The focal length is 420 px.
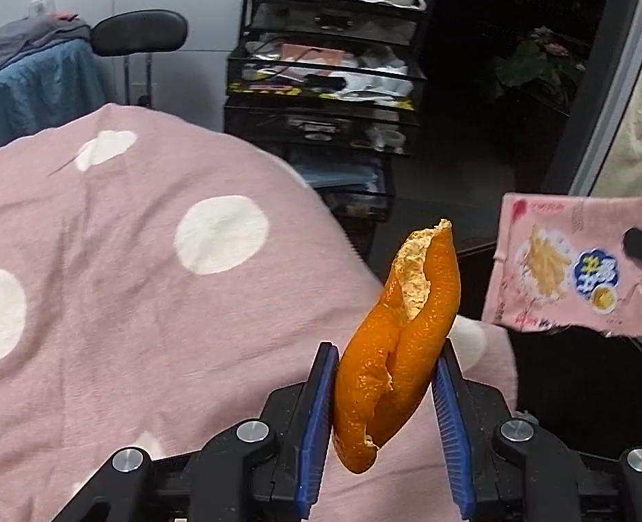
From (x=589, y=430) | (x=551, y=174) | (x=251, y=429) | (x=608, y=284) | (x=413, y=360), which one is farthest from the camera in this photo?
(x=551, y=174)

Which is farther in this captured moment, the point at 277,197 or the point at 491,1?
the point at 491,1

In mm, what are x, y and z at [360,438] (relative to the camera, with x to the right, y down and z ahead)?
(9, 46, 101)

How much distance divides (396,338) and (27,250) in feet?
0.955

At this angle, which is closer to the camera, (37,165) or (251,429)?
(251,429)

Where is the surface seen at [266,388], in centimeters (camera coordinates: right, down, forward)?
(-2.6, 5.9, 19.0)

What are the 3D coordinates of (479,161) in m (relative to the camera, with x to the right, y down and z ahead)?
(0.877, -0.560, 2.180)

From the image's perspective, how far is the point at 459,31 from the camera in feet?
9.196

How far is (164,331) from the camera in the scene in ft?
0.822

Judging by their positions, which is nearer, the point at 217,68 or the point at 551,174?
the point at 217,68

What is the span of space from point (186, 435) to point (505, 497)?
0.523 ft

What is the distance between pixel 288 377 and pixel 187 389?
5.4 centimetres

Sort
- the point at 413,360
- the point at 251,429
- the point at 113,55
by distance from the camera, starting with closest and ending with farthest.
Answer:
the point at 251,429 → the point at 413,360 → the point at 113,55

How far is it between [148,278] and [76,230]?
81 mm

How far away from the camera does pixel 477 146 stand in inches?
92.35

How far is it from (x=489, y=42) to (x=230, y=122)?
2866mm

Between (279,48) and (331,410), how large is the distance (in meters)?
0.719

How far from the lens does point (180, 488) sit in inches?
2.78

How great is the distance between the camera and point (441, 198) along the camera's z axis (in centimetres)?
178.9

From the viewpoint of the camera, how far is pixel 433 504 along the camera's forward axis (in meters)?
0.153

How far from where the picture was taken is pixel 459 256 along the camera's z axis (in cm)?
40.3

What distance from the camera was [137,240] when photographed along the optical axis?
0.274 meters

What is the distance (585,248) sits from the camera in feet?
0.779
